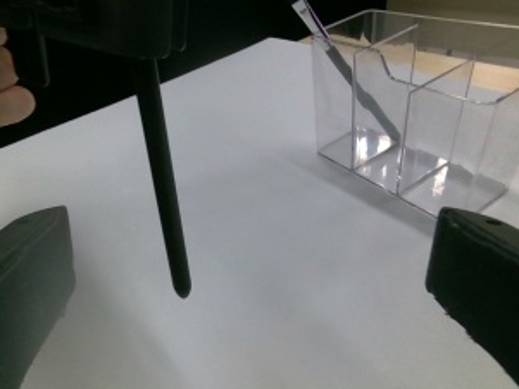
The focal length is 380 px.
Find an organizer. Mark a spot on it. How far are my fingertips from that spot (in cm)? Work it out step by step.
Where the fingertips would meet: pixel (244, 217), depth ~ 11.2 cm
Organizer: pixel (431, 81), depth ~ 22.1 cm
Forward = object depth - fingertip depth = 22.1 - 11.2 = 10.9 cm
Right of the fingertips ~ 12.0 cm
Down from the fingertips ~ -7.4 cm
Straight-line distance = sqrt(forward**2 + right**2 + down**2) = sqrt(10.9**2 + 12.0**2 + (-7.4)**2) = 17.8 cm
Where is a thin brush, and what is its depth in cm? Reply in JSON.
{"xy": [369, 102], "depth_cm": 24.1}
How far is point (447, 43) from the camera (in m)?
0.238
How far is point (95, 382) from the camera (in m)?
0.200
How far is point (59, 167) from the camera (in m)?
0.394
